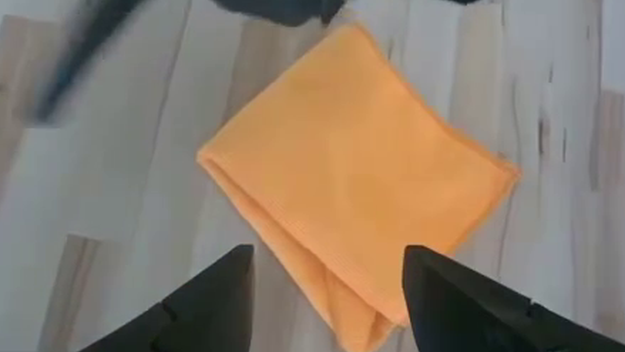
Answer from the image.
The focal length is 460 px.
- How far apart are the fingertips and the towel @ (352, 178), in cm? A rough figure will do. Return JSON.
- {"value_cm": 24}
